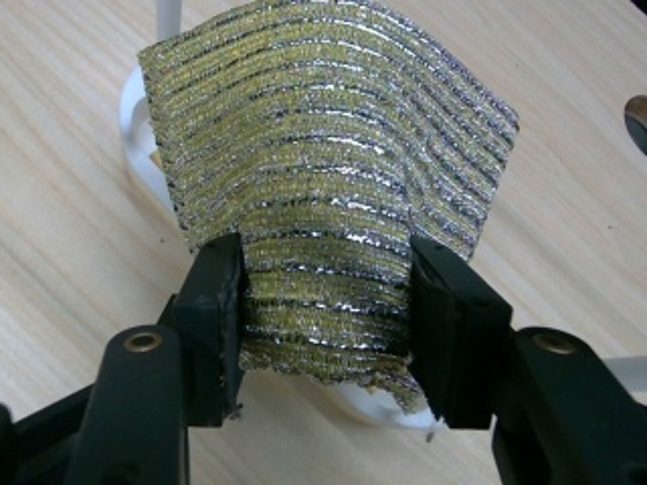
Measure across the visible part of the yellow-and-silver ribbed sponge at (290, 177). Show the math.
Actual size ≈ 8.9 cm
Endpoints: (154, 128), (473, 243)
Apparent size = √((473 - 154)² + (243 - 128)²) = 339 px
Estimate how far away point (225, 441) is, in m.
0.15
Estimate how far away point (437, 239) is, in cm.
11.1
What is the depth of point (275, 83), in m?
0.09
